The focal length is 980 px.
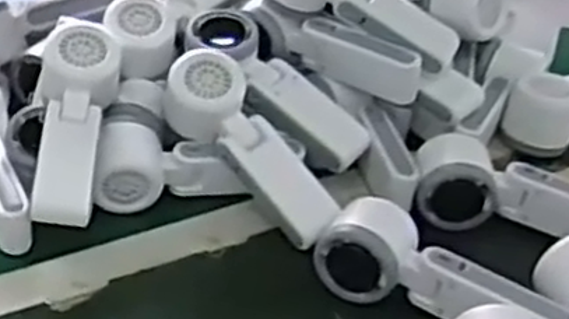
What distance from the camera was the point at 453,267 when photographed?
658mm

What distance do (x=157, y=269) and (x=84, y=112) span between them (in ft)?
0.41

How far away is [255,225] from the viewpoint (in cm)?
73.2

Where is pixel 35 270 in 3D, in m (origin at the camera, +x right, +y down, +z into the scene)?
(-0.173, 0.077, 0.665)

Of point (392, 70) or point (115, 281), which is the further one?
point (392, 70)

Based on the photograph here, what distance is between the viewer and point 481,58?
884 mm

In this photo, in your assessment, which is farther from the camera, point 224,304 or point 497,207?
point 497,207

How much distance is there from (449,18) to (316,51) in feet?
0.46

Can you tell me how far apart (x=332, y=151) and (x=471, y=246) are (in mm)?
131

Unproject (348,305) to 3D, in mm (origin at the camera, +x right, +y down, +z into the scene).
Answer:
(43, 99, 671)

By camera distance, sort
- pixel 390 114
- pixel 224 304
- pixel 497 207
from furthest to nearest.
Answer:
pixel 390 114 → pixel 497 207 → pixel 224 304

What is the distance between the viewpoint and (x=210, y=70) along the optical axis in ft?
2.39

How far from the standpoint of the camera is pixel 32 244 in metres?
0.68

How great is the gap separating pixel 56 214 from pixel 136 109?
0.425 ft

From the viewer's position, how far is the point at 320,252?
2.189 ft

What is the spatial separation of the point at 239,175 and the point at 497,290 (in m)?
0.20

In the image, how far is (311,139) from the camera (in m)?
0.76

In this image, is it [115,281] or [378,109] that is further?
[378,109]

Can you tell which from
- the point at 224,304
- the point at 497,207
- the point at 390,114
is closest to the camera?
the point at 224,304

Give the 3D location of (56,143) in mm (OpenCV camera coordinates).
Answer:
(-160, -11, 677)

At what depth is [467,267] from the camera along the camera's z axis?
2.156 feet

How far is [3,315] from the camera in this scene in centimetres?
61.7

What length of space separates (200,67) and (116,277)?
171 millimetres
